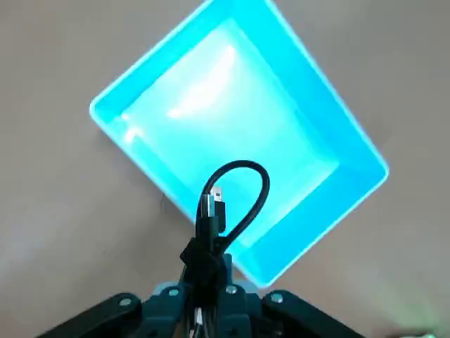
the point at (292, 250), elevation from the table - 7.5 centimetres
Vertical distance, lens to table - 42.5 centimetres
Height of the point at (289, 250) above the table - 7.1 centimetres
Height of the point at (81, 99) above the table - 0.0 centimetres
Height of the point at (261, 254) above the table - 3.5 centimetres
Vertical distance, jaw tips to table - 28.0 centimetres
